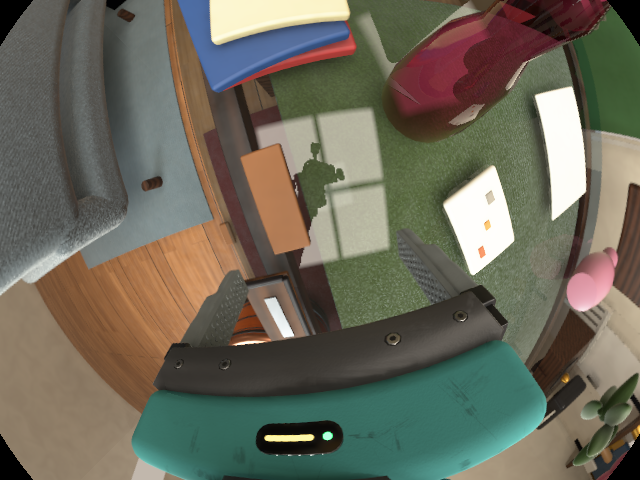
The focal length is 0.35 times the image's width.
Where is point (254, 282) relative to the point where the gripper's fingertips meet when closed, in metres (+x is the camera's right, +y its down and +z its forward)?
(-0.107, 0.054, 0.206)

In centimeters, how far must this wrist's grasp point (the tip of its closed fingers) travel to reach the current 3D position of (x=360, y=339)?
9.6

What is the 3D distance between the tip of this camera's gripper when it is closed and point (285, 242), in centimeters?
19.7

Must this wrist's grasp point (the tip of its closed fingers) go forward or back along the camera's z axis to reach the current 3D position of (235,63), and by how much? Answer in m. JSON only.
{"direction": "forward", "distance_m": 0.051}

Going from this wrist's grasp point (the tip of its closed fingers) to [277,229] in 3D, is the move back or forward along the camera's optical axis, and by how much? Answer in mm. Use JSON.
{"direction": "forward", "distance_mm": 181}

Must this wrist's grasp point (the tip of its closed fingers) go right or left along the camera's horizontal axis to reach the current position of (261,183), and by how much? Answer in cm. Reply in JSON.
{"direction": "left", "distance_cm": 8.2}

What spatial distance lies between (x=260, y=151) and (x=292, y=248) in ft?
0.500

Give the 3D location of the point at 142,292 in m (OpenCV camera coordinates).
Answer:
(-1.375, 0.407, 1.335)

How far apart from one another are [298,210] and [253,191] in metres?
0.071

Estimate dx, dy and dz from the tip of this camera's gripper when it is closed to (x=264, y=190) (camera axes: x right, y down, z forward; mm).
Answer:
(-78, -86, 158)

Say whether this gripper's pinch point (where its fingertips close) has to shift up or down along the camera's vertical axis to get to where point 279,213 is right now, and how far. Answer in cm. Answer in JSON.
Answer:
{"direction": "up", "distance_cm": 5.5}

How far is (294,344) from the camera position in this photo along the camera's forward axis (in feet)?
0.202

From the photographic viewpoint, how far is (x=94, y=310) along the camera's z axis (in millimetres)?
1455

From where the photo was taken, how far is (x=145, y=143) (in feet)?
3.050

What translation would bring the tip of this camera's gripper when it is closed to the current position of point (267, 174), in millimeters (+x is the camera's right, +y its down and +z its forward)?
(-72, -108, 149)

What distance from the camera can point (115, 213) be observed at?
0.663 metres

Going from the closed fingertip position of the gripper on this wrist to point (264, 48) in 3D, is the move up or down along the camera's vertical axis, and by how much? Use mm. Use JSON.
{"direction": "up", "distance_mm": 247}

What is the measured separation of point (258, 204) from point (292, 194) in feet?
0.172

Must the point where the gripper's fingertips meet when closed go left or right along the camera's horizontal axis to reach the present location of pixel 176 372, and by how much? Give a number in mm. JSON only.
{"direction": "left", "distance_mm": 47}

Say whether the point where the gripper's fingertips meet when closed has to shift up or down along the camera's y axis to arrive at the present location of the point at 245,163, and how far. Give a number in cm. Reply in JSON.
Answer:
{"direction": "up", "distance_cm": 12.4}
